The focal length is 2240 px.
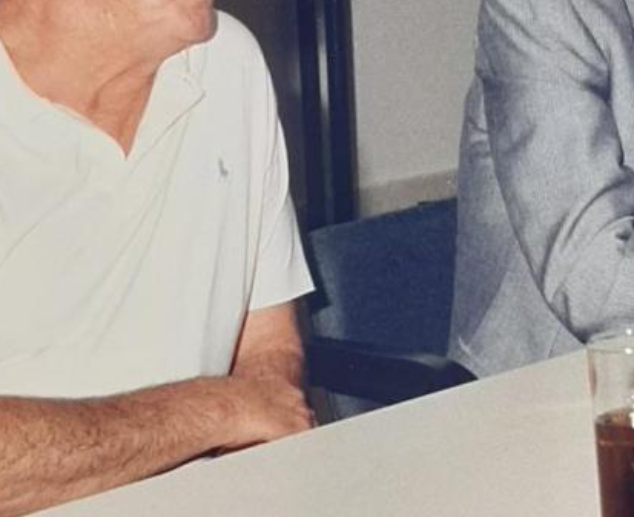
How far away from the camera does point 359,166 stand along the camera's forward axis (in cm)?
428

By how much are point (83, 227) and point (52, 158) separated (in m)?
0.08

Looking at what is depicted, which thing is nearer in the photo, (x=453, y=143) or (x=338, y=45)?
(x=338, y=45)

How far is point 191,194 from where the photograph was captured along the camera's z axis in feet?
7.61

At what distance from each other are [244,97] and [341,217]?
1613 millimetres

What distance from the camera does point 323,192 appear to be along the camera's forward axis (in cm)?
385

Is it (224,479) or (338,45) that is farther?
(338,45)

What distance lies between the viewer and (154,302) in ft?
7.51

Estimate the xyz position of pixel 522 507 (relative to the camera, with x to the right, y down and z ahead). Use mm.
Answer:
(162, 196, 1774)

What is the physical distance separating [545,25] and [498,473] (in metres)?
0.70

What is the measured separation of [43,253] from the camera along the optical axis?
2207 mm

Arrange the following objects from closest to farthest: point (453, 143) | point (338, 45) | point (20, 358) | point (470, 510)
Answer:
point (470, 510), point (20, 358), point (338, 45), point (453, 143)

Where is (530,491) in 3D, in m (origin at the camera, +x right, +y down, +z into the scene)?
(0.17, 0.19, 1.81)

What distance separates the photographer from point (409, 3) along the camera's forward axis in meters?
4.32

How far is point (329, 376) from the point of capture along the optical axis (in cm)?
245

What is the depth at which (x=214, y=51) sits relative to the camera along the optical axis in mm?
2392

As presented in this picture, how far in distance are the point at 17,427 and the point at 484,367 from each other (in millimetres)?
642

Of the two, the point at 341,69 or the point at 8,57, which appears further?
the point at 341,69

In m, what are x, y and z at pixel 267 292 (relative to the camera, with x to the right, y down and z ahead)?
(-0.05, 0.04, 2.43)

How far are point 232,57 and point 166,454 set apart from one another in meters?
0.49

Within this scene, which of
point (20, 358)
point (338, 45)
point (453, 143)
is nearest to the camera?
point (20, 358)

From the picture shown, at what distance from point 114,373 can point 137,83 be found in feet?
0.97

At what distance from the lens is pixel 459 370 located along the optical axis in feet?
7.63
